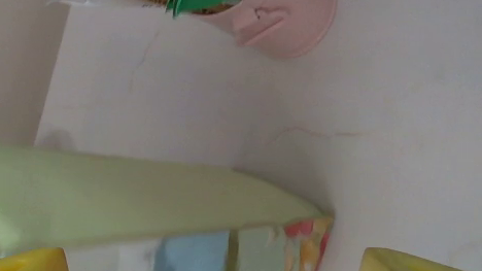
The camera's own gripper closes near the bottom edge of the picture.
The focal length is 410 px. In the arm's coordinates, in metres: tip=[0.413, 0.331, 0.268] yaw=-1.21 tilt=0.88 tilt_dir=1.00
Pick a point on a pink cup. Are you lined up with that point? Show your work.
Pink cup: at (284, 15)
Going straight down, the gripper lands at: (416, 225)
Offset right in the picture ~ -0.061 m
Offset up in the picture ~ 0.150 m
Picture right, in the arm's axes = (cos(yaw), sin(yaw)) = (cos(-1.21), sin(-1.21)) = (0.353, -0.936)
Picture up, in the arm's axes = (-sin(yaw), cos(yaw)) = (0.936, 0.353)
Move = offset right * picture right + offset up * picture up = -0.061 * (0.353, -0.936) + 0.150 * (0.936, 0.353) = (0.119, 0.110) m
New position = tip + move = (0.413, 0.331) + (0.119, 0.110) = (0.532, 0.441) m
Distance to move = sqrt(0.119**2 + 0.110**2) = 0.162 m
Lined up (within 0.02 m)? 0.162 >= 0.02, so no
